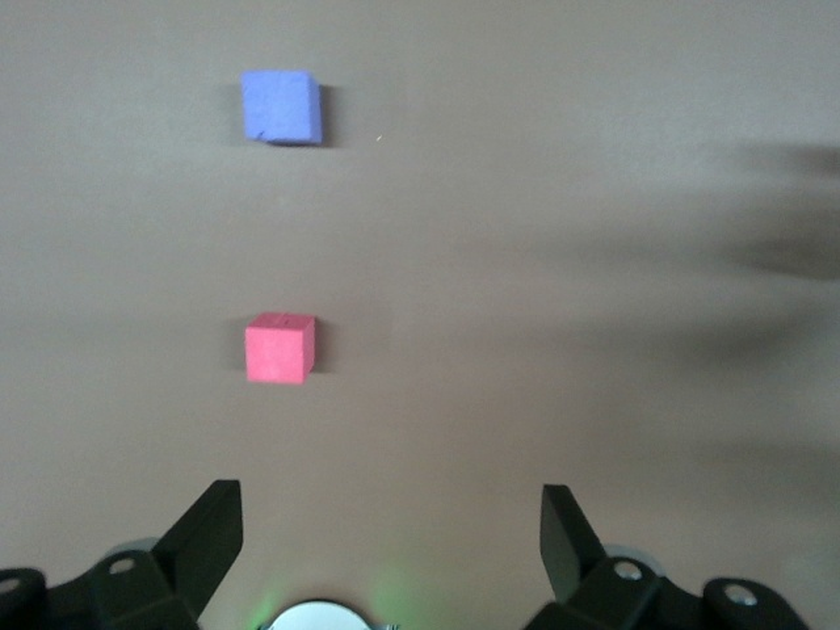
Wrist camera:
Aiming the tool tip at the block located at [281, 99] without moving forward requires 12 centimeters left and 24 centimeters up.
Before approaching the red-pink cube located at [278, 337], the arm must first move 14 centimeters left and 1 centimeter up.
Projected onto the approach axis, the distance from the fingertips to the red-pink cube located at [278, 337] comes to 37 centimeters.
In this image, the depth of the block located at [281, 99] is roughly 46 centimeters.
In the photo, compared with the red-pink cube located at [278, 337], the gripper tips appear lower.
